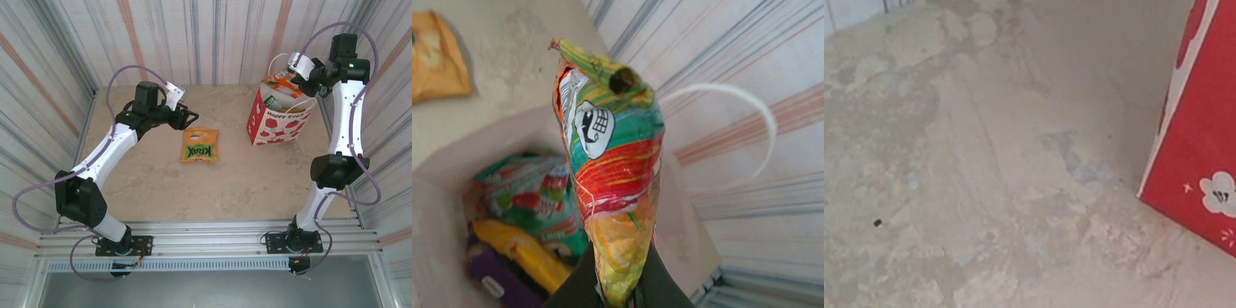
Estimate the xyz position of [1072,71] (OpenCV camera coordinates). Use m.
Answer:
(0.037, -0.068, 0.534)

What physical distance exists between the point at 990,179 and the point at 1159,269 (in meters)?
0.136

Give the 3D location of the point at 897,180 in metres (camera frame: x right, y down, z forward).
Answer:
(-0.089, 0.020, 0.446)

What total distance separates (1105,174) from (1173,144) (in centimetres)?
8.0

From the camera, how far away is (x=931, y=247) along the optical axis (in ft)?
1.352

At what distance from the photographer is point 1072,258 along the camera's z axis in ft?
1.351

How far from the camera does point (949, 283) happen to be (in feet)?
1.297

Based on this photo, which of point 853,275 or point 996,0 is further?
point 996,0

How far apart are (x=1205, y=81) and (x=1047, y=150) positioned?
0.154m

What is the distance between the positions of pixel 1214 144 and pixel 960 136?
19.5 cm

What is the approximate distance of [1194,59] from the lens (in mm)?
354

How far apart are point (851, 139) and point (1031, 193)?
0.437ft

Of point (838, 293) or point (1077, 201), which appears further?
point (1077, 201)

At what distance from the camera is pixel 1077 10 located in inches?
23.23

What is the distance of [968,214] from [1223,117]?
0.603ft

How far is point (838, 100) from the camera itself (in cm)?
49.2

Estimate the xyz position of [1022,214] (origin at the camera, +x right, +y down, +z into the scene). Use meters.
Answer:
(-0.005, 0.042, 0.434)

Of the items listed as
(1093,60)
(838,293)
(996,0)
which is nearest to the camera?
(838,293)

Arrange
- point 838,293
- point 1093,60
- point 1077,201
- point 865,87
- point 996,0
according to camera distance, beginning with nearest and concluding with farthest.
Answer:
point 838,293 < point 1077,201 < point 865,87 < point 1093,60 < point 996,0

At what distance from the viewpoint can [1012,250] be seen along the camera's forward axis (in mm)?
414

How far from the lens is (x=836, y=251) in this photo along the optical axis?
407 millimetres

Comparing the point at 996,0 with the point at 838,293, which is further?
the point at 996,0

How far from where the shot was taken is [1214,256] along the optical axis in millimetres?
419
